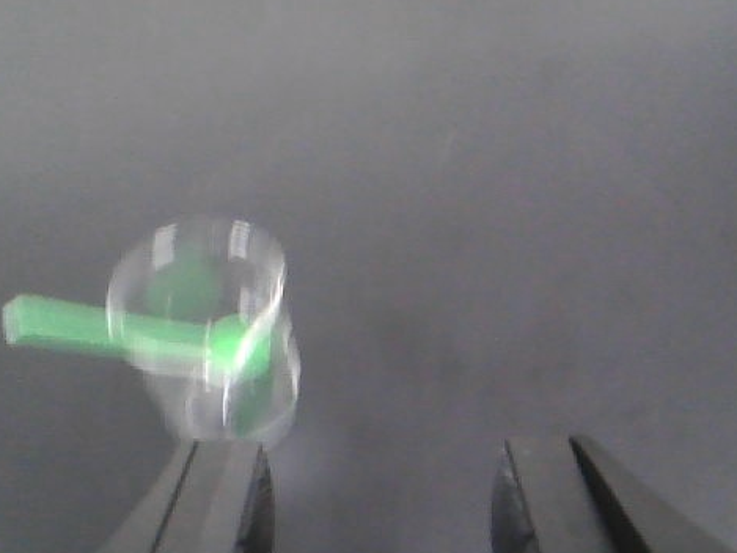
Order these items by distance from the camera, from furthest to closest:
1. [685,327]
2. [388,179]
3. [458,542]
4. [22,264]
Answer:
1. [388,179]
2. [22,264]
3. [685,327]
4. [458,542]

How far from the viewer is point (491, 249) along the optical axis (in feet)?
0.99

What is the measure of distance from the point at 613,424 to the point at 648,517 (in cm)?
17.5

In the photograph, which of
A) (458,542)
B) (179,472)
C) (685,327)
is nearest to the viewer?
(179,472)

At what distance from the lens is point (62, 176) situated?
0.33 meters

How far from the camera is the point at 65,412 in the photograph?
0.26 metres

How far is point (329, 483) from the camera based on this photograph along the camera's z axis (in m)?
0.25

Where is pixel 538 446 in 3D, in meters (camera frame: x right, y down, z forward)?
(0.023, 0.023, 0.105)

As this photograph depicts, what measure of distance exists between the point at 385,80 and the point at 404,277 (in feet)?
0.39

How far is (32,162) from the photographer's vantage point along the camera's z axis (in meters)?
0.33

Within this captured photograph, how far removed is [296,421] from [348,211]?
9.7cm

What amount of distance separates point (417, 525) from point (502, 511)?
0.15 metres

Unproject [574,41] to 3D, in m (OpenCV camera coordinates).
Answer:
(0.104, -0.119, 0.393)

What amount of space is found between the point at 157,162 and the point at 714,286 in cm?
22.8

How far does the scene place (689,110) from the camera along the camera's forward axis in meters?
0.36

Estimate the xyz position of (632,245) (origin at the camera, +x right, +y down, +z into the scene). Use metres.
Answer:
(0.103, -0.012, 0.303)

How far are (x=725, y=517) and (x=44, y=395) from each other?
231mm

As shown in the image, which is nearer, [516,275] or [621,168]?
[516,275]

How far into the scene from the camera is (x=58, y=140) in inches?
13.49

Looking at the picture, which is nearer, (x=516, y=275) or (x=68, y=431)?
(x=68, y=431)

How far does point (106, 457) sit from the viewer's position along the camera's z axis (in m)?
0.25

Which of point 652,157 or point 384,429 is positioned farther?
point 652,157

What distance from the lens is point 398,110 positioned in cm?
35.2
